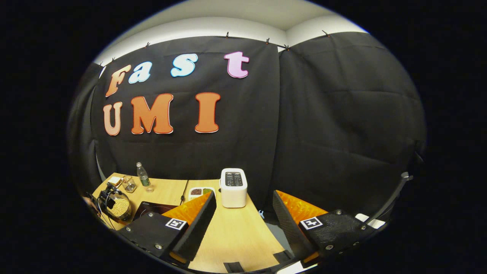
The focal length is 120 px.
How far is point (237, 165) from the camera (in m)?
0.890
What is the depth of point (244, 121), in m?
0.837
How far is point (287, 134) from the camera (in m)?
0.842
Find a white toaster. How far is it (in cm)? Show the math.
Position in the image: (232, 179)
Edges: (220, 187), (247, 187)
Span in pixels = 247 - 220 = 27 px
Real span ≈ 11.6 cm
Depth = focal length · real span / span in pixels = 120 · 11.6 / 27 = 51.6 cm
